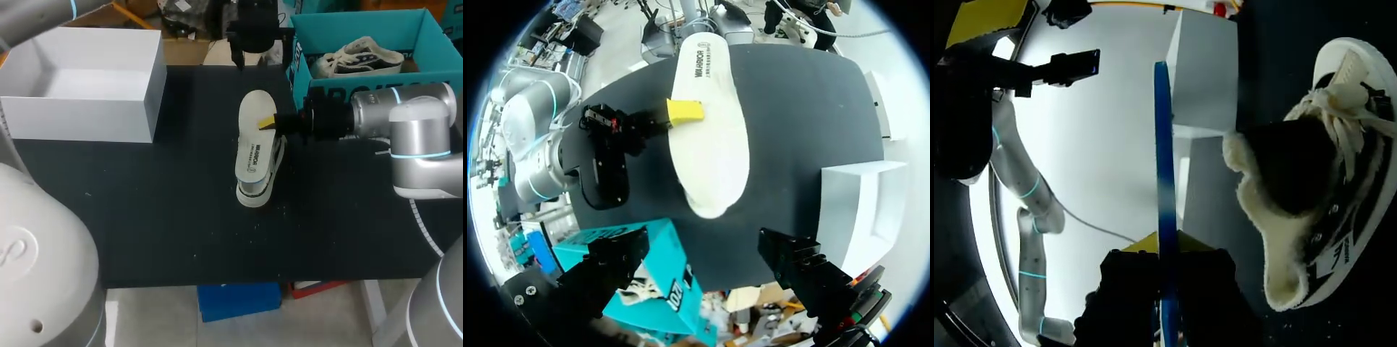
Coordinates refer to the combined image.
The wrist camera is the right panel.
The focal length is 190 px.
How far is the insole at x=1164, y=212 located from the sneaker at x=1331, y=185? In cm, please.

About 8.9 cm apart.

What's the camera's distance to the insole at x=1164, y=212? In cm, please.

8.5 cm from the camera.

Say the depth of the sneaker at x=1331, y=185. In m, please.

Around 0.071 m.

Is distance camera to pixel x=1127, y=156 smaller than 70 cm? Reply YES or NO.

NO

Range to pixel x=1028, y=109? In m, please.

I'd estimate 1.404 m.

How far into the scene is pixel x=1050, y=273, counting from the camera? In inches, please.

59.1 in, roughly.

